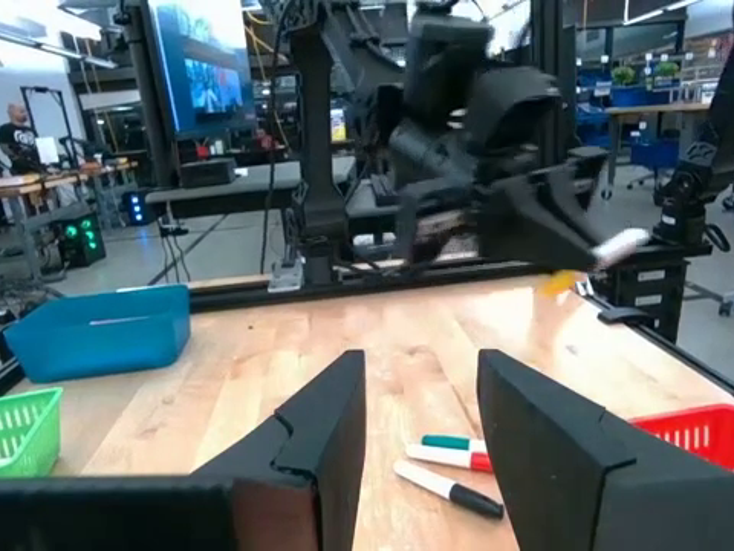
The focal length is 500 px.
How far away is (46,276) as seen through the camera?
12.515ft

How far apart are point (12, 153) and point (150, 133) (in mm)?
3881

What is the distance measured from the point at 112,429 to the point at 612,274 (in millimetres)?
729

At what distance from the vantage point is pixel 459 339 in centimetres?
58.9

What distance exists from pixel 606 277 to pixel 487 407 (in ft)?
2.580

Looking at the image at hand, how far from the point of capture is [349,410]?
7.8cm

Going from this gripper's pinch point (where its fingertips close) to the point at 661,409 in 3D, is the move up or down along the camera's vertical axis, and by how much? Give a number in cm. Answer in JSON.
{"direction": "down", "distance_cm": 9.4}

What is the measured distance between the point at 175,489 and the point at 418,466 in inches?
14.74

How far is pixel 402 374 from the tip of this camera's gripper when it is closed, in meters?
0.419

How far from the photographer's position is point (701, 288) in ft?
8.793

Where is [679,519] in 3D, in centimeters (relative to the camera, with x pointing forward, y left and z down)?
(4.5, -2.9, 2.3)

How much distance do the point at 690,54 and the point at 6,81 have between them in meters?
5.845

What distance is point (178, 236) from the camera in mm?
1205

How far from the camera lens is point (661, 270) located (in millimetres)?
793

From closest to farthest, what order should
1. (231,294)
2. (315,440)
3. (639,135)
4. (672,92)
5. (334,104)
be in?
(315,440) < (334,104) < (231,294) < (672,92) < (639,135)

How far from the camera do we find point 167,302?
0.663 meters

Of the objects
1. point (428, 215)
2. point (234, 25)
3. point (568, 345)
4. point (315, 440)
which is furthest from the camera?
point (234, 25)

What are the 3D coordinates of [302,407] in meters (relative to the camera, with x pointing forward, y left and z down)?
(0.077, 0.010, 0.021)

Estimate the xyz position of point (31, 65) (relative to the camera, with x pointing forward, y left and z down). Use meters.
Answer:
(4.420, 2.995, -1.876)

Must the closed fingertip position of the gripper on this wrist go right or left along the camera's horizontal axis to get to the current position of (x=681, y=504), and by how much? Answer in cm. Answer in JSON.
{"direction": "right", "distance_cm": 1.8}

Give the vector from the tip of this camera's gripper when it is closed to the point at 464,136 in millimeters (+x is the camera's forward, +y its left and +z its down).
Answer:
(249, -59, -120)

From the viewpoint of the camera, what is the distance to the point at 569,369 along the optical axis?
0.495m

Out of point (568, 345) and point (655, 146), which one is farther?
point (655, 146)

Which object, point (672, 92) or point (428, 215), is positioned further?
point (672, 92)

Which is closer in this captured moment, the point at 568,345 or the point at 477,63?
the point at 477,63

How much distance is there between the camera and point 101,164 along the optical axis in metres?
4.525

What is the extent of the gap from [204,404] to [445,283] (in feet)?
1.382
